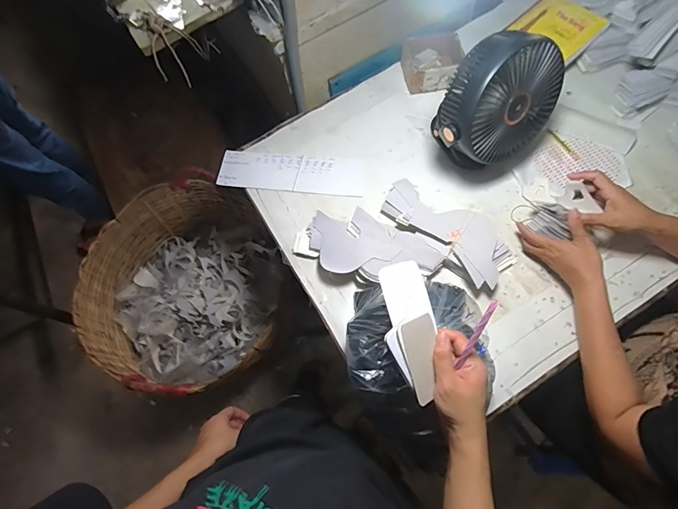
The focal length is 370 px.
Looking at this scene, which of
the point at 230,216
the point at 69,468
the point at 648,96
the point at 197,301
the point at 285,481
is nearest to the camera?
the point at 285,481

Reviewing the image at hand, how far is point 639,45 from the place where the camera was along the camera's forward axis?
689mm

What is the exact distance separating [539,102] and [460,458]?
1.835ft

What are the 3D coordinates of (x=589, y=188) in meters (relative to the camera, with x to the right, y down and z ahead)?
(0.410, -0.107, 0.605)

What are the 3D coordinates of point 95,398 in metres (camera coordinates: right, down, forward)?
(-0.996, 0.591, 1.508)

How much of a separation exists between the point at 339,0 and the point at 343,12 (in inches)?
1.00

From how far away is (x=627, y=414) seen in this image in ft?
1.636

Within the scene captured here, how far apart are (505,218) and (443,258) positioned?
0.166 metres

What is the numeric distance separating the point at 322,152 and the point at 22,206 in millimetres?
1281

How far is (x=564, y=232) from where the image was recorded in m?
0.613

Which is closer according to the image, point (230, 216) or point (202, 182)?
point (202, 182)

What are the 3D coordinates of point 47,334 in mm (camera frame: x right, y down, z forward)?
(-1218, 334, 1541)

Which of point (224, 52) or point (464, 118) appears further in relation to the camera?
point (224, 52)

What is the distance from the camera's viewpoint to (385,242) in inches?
25.75

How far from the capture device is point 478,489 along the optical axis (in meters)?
0.397

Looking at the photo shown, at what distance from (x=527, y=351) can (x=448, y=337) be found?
240 mm

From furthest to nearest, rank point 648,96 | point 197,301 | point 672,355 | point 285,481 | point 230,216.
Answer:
point 230,216, point 197,301, point 648,96, point 672,355, point 285,481

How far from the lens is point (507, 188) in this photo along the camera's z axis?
72.9 cm

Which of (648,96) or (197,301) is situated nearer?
(648,96)

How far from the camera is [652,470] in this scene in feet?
1.495

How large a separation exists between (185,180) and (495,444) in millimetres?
1317

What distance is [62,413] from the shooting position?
1.532 meters

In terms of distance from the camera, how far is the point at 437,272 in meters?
0.670
